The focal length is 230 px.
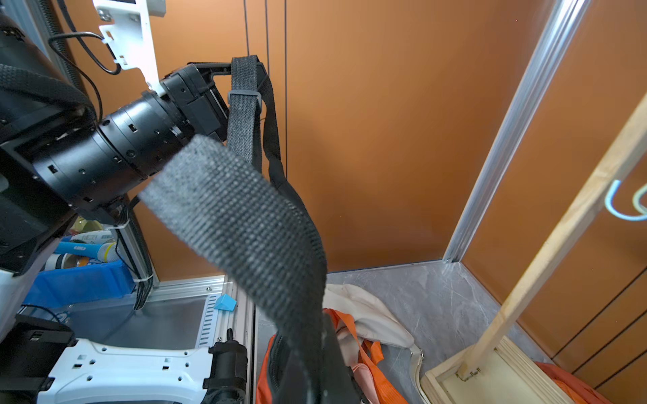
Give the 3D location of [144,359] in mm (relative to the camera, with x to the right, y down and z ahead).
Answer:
(-255, 225, 336)

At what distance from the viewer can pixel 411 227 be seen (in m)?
0.763

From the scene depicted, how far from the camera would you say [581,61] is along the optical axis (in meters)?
0.498

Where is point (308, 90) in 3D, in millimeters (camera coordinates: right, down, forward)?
(-16, -215, 492)

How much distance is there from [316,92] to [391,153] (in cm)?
25.2

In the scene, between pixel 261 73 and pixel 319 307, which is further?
pixel 261 73

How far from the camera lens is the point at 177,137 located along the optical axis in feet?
0.644

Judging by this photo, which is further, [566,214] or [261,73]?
[566,214]

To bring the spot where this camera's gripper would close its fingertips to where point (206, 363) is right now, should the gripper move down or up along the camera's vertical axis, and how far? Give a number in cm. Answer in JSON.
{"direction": "down", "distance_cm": 20.2}

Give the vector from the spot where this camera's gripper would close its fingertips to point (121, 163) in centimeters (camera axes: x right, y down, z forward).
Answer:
(-15.5, -7.6, 8.5)

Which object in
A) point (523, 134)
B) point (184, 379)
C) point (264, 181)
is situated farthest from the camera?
point (523, 134)

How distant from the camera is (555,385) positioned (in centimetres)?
45.8

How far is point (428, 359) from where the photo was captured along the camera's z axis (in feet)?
1.773

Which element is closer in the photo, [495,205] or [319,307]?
[319,307]

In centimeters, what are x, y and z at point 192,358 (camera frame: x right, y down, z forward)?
(-20.0, 24.3, 36.6)

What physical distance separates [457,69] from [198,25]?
558 millimetres

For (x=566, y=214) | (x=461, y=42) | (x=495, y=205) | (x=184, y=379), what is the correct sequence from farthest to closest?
(x=495, y=205), (x=461, y=42), (x=184, y=379), (x=566, y=214)

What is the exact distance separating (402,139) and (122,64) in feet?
1.850

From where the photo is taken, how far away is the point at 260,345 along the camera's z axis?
0.550 meters

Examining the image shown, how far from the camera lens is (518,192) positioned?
25.04 inches

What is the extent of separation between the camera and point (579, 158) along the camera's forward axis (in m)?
0.507

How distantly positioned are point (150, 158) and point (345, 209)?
53.2cm

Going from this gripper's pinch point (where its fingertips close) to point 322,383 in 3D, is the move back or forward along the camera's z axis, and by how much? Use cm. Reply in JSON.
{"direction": "back", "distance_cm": 3.2}

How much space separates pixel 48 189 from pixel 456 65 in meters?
0.701

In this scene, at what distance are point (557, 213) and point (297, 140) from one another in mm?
653

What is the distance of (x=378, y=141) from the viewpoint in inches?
22.97

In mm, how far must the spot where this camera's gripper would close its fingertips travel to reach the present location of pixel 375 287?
669
